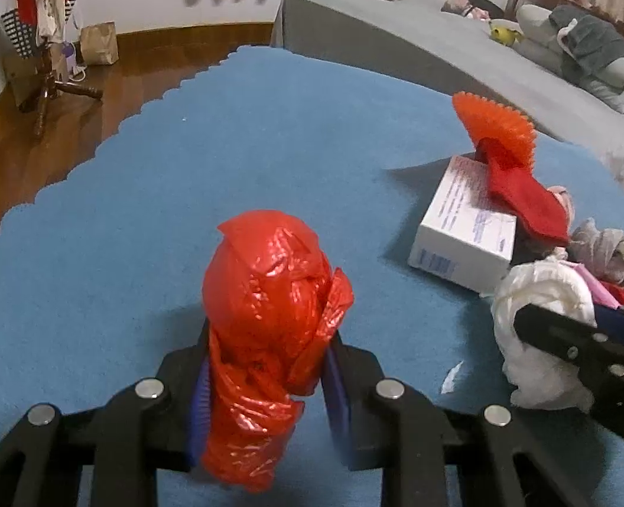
> the blue desk seen at [102, 224] further than 46 cm from cam
(Y/N)
N.
> please estimate depth for the crumpled red plastic bag seen at [270, 337]
No need to be exact. Use a full sentence.
The depth of the crumpled red plastic bag seen at [270, 337] is 9 cm.
> the depth at the spot at pixel [2, 11]? No need to be exact. Use a full sentence.
The camera's distance to the spot at pixel [2, 11] comes out to 88 cm.
> Which is at a greater distance from the camera, the spot at pixel [217, 441] or the spot at pixel [468, 342]? Use a full sentence.
Comparing the spot at pixel [217, 441] with the spot at pixel [468, 342], the object at greater depth is the spot at pixel [468, 342].
